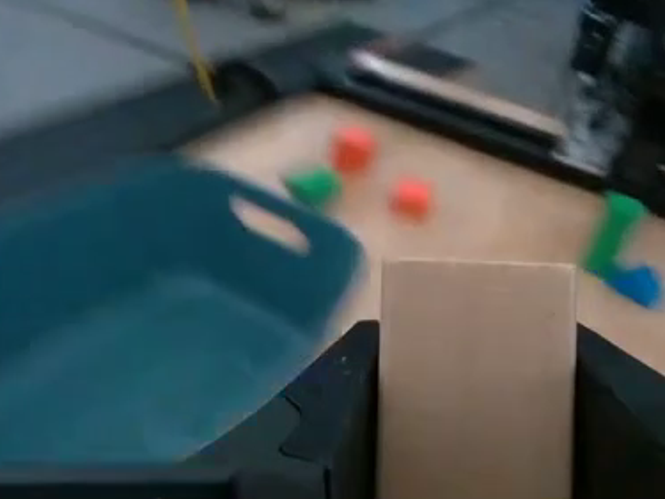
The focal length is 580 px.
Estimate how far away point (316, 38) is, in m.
3.719
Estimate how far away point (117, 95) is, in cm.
259.6
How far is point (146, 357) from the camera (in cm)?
30.9
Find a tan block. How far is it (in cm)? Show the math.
Location: (474, 407)
Endpoints: (379, 409), (572, 413)
Size in pixels = √((572 − 379)² + (413 − 409)²) = 193 px
Physical size ≈ 2.9 cm
Distance from the camera = focal length × physical size / size in pixels = 580 × 2.9 / 193 = 8.7 cm
